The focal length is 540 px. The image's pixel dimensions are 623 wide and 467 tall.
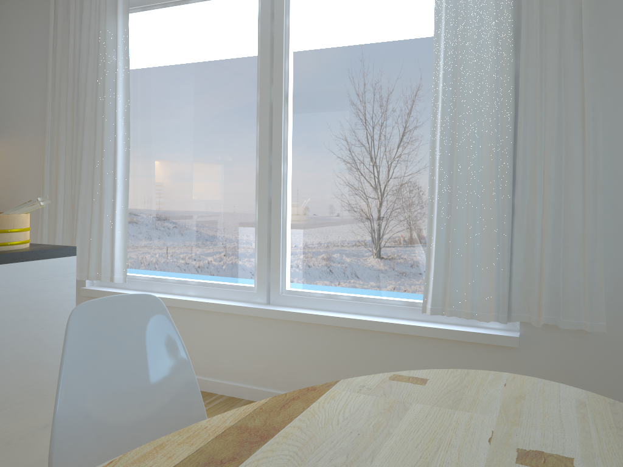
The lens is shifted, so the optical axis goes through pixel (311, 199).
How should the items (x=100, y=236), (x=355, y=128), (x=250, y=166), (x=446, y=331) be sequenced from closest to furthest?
(x=446, y=331) < (x=355, y=128) < (x=250, y=166) < (x=100, y=236)

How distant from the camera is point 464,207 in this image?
2.51 m

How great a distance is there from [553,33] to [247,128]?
5.58ft

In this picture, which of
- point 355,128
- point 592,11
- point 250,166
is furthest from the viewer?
point 250,166

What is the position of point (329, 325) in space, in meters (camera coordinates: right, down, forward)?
(0.09, 0.66, 2.84)

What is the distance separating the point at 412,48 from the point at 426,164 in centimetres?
61

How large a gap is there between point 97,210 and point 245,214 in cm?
100

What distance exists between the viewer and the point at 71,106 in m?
3.59

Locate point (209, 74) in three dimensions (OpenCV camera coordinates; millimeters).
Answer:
(-630, -773, 3329)

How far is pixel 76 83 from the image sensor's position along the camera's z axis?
11.7 feet

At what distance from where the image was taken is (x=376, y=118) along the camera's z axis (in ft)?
9.47

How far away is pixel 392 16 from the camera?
285cm

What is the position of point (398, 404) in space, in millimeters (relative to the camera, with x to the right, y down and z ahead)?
(188, 441, 1162)

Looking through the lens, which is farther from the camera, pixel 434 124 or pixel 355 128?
pixel 355 128

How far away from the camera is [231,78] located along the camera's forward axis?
128 inches

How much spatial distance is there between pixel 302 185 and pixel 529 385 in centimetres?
194

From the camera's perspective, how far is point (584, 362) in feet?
7.85

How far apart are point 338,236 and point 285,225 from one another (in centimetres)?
33

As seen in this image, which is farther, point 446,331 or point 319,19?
point 319,19

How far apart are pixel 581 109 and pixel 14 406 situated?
8.49 feet

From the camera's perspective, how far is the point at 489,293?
2428 mm

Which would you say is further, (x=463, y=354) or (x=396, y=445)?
(x=463, y=354)

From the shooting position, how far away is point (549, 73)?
2386mm
